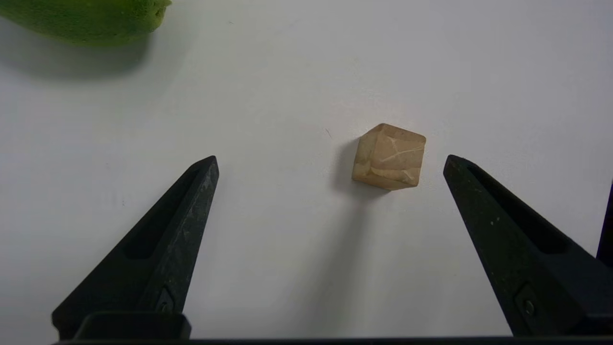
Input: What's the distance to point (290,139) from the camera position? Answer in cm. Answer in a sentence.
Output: As far as I can tell, point (290,139) is 16.4 centimeters from the camera.
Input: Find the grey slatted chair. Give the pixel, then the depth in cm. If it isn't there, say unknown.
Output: unknown
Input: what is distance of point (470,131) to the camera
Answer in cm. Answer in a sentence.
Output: Looking through the camera, point (470,131) is about 18.4 centimeters away.
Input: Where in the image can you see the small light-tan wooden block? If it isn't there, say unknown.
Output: (388,157)
